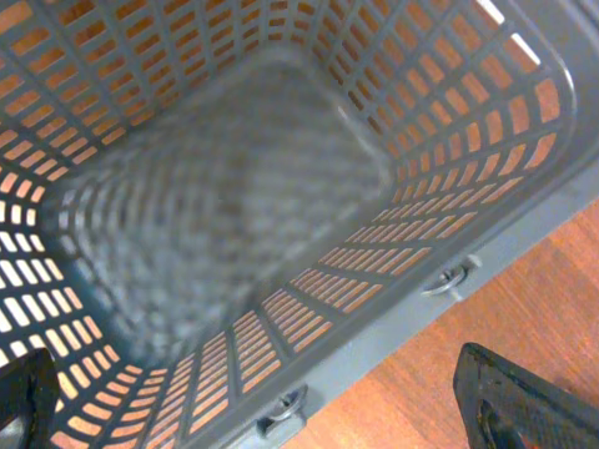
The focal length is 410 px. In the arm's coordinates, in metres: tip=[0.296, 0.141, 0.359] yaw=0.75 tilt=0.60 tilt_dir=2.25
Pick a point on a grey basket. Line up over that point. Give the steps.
Grey basket: pixel (492, 100)
Where the gripper would land: (242, 302)
Offset right in the image: about 0.178 m
Offset up in the image: about 0.155 m
Image right, in the arm's axes = (cos(yaw), sin(yaw)) = (cos(0.75), sin(0.75)) = (0.732, 0.682)
Image up, in the arm's axes = (-sin(yaw), cos(yaw)) = (-0.682, 0.732)
Move = offset right * image right + offset up * image up = 0.178 * (0.732, 0.682) + 0.155 * (-0.682, 0.732) = (0.025, 0.235) m
New position = tip + move = (0.296, 0.141) + (0.025, 0.235) = (0.321, 0.376) m
Distance to move = sqrt(0.025^2 + 0.235^2) = 0.236 m
Lined up before the move (within 0.02 m)? 0.236 >= 0.02, so no
